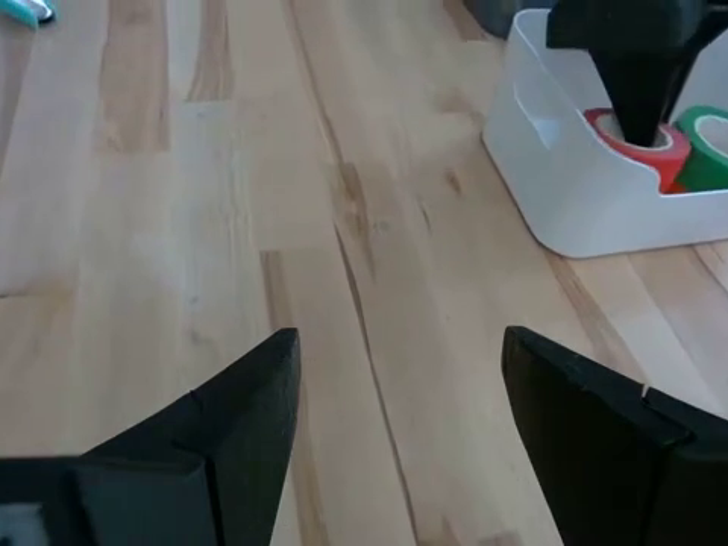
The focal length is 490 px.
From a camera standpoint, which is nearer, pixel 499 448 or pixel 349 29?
pixel 499 448

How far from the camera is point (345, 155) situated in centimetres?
31.8

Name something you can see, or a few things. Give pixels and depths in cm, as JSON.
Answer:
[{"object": "white bin", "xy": [598, 213], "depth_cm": 26.1}]

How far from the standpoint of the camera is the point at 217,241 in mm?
265

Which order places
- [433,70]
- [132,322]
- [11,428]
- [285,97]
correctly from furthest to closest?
[433,70] > [285,97] > [132,322] > [11,428]

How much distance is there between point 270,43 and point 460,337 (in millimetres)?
272

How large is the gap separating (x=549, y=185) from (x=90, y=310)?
0.805 ft

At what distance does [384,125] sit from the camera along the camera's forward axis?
34.3 centimetres

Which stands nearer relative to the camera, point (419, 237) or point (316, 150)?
point (419, 237)

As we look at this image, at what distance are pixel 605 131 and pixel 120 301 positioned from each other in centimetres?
28.5

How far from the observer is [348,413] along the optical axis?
0.729 feet

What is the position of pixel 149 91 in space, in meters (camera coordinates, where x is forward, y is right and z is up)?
(0.325, -0.142, 0.120)

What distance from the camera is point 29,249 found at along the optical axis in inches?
9.64

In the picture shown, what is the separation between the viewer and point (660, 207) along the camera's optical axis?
26.1cm

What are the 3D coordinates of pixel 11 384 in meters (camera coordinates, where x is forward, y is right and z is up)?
(0.207, -0.148, -0.047)

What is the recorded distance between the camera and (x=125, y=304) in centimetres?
23.6

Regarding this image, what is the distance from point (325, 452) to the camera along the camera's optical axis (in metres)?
0.21

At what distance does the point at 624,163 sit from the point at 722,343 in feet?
0.44
